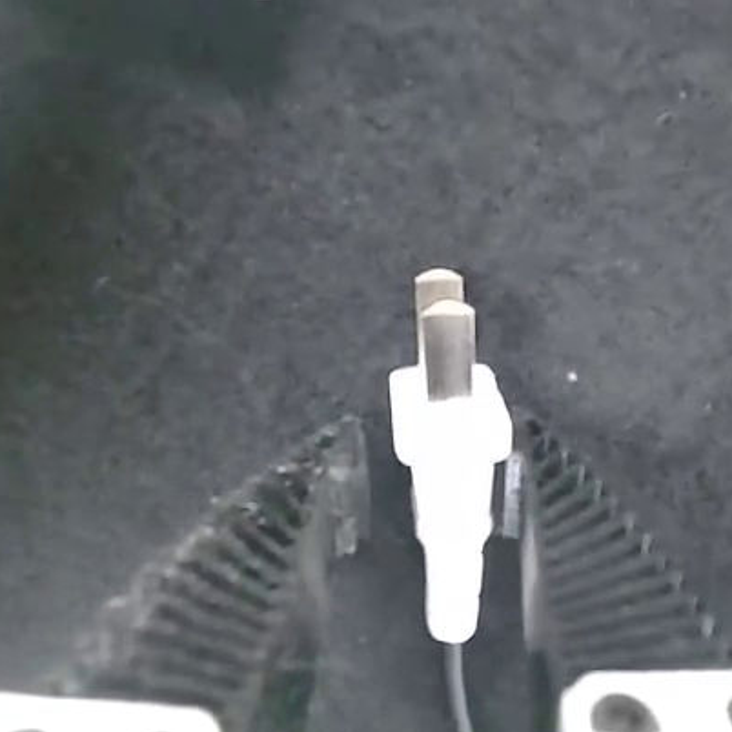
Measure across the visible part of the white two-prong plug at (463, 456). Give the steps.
Physical size ≈ 1.4 cm
Edge pixels: (408, 467), (512, 448)
Size in the image = √((512 − 408)² + (467 − 448)²) = 106 px
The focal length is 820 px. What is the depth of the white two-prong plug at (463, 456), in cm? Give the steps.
Depth = focal length × physical size / size in the image = 820 × 1.4 / 106 = 10.8 cm
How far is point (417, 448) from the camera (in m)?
0.109
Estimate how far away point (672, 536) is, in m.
0.129
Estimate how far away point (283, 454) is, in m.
0.124
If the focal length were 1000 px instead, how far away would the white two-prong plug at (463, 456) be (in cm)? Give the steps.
Depth = focal length × physical size / size in the image = 1000 × 1.4 / 106 = 13.2 cm
